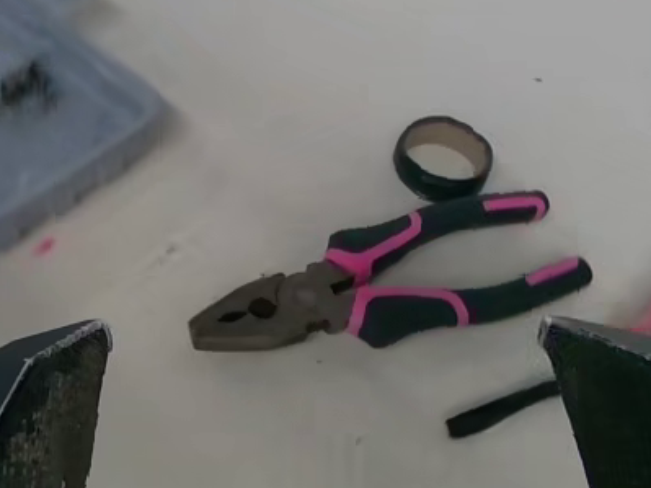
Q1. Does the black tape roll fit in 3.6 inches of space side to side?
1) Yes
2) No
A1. 1

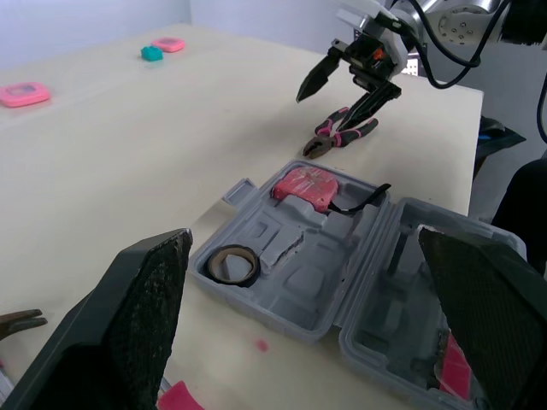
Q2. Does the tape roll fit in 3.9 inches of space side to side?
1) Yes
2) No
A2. 1

